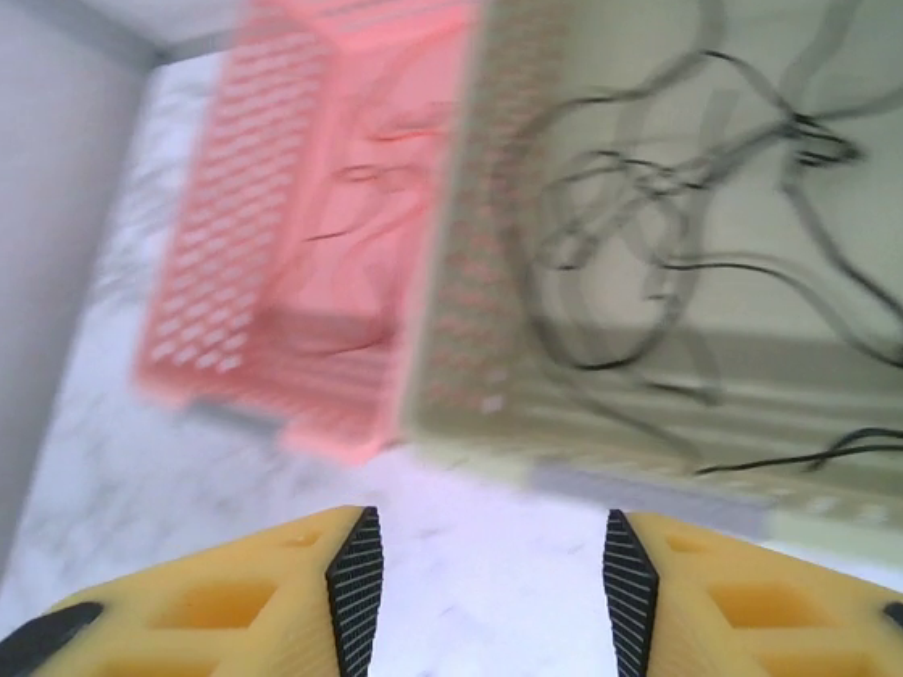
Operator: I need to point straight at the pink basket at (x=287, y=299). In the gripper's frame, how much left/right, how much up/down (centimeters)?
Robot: 14.5 cm to the left, 12.5 cm down.
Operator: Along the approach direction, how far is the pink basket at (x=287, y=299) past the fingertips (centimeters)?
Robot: 33.0 cm.
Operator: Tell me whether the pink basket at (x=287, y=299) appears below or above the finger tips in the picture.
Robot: Above.
